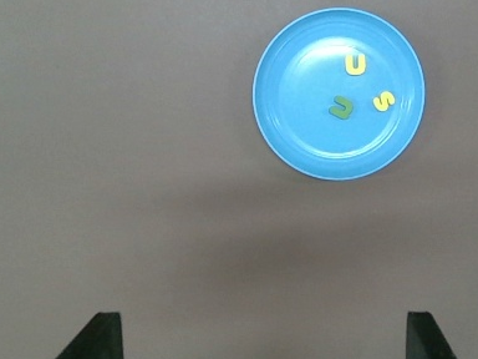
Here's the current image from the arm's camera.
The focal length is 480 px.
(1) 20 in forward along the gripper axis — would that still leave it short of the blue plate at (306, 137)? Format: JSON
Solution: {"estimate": false}
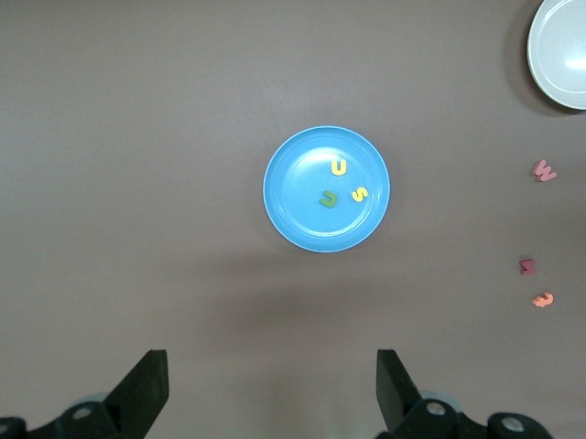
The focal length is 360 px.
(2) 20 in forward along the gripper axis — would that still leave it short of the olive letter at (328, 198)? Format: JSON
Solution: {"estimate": false}
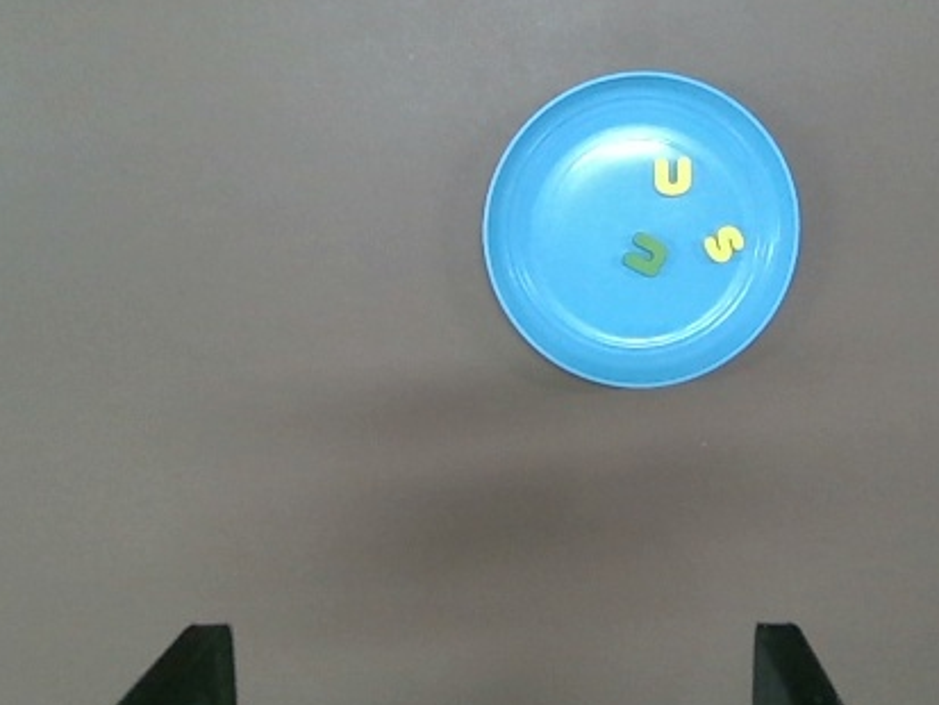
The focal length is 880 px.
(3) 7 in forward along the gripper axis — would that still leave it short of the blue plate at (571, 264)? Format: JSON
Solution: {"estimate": true}
